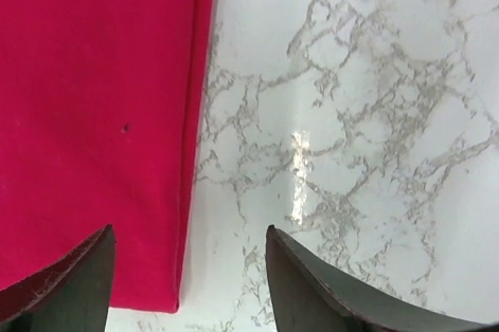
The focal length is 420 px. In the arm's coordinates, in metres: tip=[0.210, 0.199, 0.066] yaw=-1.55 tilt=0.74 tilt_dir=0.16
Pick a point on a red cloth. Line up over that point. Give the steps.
Red cloth: pixel (33, 57)
Where the gripper would land: (204, 208)
Error right in the picture ≈ -0.079 m
Error up in the picture ≈ 0.072 m
Picture right, in the arm's axes = (cos(yaw), sin(yaw)) = (cos(-1.55), sin(-1.55)) = (0.021, -1.000)
Picture up, in the arm's axes = (-sin(yaw), cos(yaw)) = (1.000, 0.021)
Move = error right * picture right + error up * picture up = -0.079 * (0.021, -1.000) + 0.072 * (1.000, 0.021) = (0.070, 0.081) m
Goal = tip + move = (0.210, 0.199) + (0.070, 0.081) = (0.280, 0.280) m
Distance to move = sqrt(0.070^2 + 0.081^2) = 0.107 m
Lined up before moving (within 0.02 m)? 0.107 >= 0.02, so no
